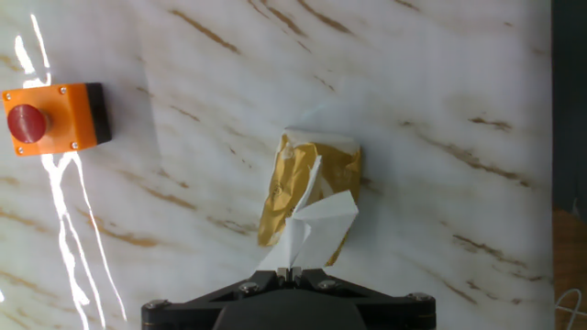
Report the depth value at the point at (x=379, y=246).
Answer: 494 millimetres
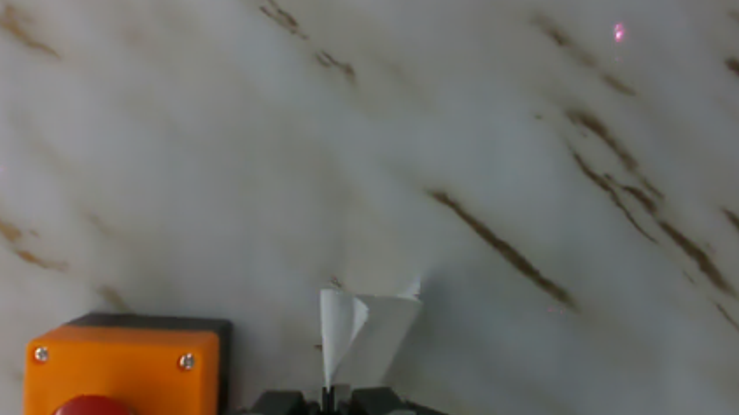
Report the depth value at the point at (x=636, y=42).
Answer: 385 millimetres
